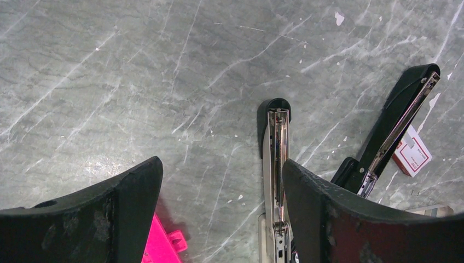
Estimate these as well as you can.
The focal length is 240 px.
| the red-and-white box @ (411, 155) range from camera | 302 mm |
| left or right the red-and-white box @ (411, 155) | Right |
